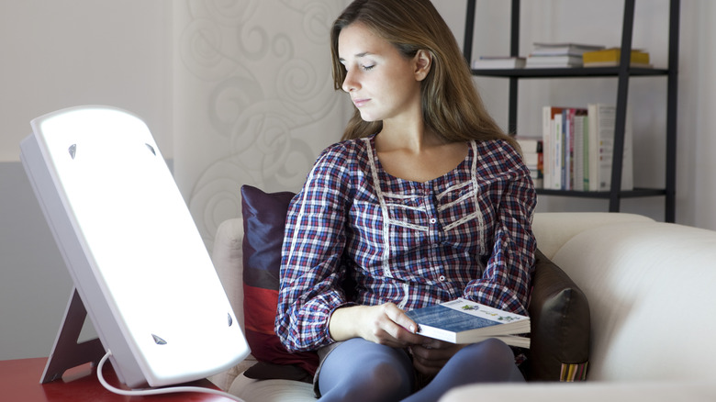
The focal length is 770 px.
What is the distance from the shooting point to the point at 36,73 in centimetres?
226

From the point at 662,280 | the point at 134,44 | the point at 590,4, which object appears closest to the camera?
the point at 662,280

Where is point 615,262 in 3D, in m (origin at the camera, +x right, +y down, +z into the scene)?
(0.51, 0.12, 1.51)

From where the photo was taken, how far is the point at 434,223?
1.55 m

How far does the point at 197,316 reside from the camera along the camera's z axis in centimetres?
121

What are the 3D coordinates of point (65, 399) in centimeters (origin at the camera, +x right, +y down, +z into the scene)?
(-44, 30, 114)

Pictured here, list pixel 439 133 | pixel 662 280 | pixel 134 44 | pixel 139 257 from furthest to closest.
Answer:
1. pixel 134 44
2. pixel 439 133
3. pixel 662 280
4. pixel 139 257

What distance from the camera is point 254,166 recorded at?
2693 millimetres

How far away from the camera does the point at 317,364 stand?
1.57 m

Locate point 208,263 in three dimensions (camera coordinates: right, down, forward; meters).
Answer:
(-0.25, 0.11, 1.30)

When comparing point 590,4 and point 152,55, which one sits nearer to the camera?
point 152,55

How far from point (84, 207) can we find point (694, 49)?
2.27 meters

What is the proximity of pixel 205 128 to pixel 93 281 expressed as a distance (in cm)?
153

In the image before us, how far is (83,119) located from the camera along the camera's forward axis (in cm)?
116

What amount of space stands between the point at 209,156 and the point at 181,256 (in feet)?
4.56

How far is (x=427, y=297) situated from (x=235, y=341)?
0.43m

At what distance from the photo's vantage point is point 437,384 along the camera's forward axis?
122 cm

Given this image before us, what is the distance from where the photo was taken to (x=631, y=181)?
273 centimetres

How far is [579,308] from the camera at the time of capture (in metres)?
1.37

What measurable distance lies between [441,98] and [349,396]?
748 millimetres

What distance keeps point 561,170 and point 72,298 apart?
1.94m

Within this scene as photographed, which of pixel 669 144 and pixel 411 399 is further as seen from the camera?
pixel 669 144

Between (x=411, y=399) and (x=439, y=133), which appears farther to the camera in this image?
(x=439, y=133)
